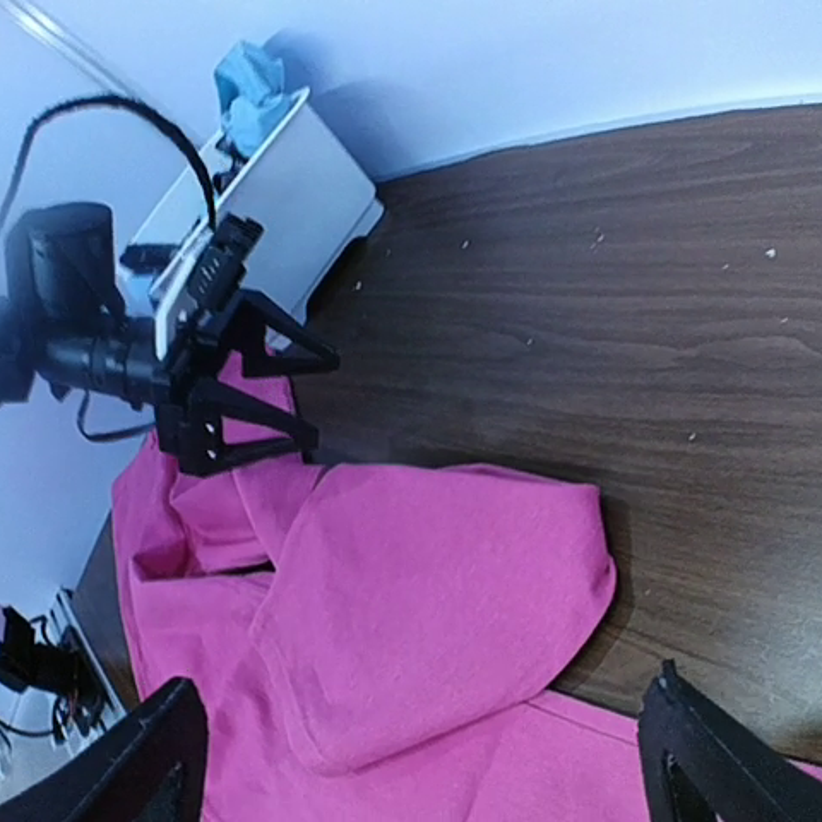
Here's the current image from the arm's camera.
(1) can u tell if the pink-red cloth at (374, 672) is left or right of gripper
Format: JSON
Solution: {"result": "left"}
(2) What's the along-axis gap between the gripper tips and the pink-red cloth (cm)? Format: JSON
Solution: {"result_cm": 17.8}
